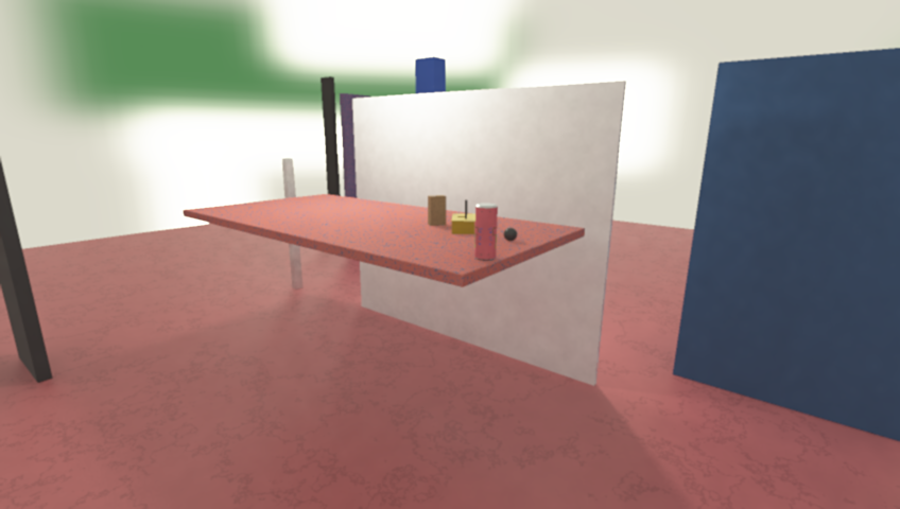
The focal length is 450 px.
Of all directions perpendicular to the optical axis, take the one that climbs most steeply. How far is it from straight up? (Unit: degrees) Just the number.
15
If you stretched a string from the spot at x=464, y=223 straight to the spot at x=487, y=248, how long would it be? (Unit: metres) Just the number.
0.315
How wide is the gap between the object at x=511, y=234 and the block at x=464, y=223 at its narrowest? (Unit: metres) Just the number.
0.094
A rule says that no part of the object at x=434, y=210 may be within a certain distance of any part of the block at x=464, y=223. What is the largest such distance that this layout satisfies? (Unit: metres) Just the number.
0.023
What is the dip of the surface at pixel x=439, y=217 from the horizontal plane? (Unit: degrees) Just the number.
90
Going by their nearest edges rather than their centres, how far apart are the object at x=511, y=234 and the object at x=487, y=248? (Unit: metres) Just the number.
0.168
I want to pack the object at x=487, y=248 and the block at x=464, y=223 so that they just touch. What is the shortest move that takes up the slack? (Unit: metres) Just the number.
0.257
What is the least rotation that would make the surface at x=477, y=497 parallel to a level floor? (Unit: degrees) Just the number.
0
